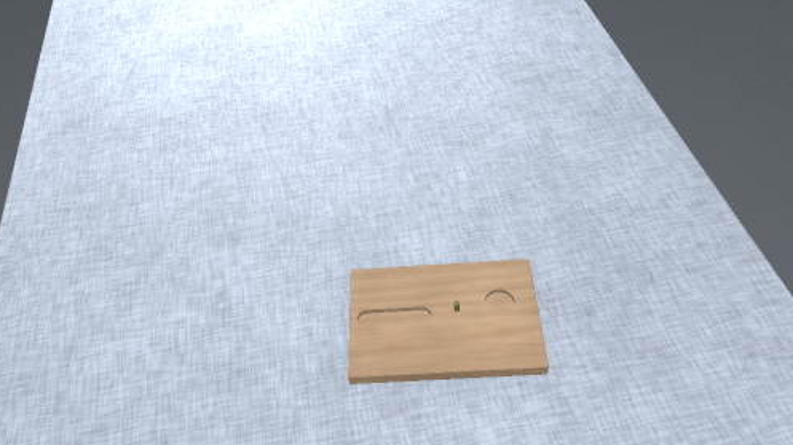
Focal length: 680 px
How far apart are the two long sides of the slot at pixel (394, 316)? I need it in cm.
1.4cm
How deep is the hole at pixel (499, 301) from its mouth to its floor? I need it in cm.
0.4cm
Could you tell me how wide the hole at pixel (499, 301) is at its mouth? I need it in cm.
2.1cm
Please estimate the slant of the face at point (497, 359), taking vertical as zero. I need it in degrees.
90°
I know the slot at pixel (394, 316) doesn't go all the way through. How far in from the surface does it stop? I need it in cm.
0.4cm
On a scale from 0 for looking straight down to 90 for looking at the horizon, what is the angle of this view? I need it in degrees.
43°
